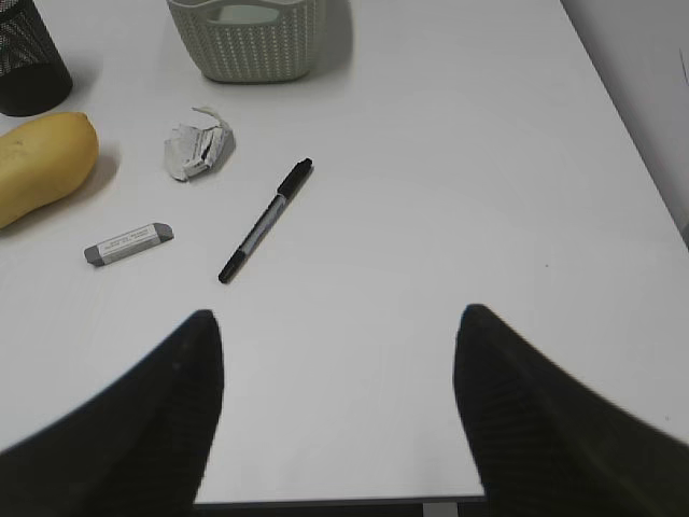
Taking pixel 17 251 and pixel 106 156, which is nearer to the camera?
pixel 17 251

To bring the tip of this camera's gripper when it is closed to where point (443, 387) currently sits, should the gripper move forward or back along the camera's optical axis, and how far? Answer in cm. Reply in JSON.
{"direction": "forward", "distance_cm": 22.3}

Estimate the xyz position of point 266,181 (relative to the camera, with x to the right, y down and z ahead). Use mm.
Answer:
(-70, -50, 459)

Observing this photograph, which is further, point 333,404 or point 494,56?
point 494,56

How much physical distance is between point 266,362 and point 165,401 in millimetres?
279

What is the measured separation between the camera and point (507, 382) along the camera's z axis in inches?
3.56

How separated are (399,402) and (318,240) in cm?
14.2

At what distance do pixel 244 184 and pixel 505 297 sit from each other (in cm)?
23.4

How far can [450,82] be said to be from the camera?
0.54 meters

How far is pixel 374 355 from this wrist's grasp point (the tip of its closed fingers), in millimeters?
244

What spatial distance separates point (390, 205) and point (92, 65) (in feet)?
1.21

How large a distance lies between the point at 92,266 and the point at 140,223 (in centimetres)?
5.0

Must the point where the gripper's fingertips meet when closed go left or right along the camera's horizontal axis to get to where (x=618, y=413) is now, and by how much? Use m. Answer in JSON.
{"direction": "right", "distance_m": 0.041}

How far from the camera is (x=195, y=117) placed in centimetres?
51.3

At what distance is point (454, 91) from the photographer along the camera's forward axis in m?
0.53

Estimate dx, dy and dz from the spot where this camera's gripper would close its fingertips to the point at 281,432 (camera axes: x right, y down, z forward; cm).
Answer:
(-3.9, 9.5, 20.8)

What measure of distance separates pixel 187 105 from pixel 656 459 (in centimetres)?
52.4

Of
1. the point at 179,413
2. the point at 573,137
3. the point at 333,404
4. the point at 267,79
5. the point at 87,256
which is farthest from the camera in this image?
the point at 267,79

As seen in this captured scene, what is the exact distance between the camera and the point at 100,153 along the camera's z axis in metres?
0.49

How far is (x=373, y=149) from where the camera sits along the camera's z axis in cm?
48.1

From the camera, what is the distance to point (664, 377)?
0.34 m

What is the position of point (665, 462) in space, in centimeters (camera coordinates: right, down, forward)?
(3.9, 2.7, 6.4)

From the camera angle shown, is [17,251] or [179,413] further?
[17,251]

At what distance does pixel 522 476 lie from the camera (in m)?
0.09

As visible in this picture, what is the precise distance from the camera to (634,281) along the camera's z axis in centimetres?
38.9

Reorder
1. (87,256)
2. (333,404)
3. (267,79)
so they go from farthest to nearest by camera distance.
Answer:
(267,79) > (87,256) > (333,404)

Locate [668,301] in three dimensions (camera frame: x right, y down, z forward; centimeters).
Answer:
(22.8, 4.4, 37.9)
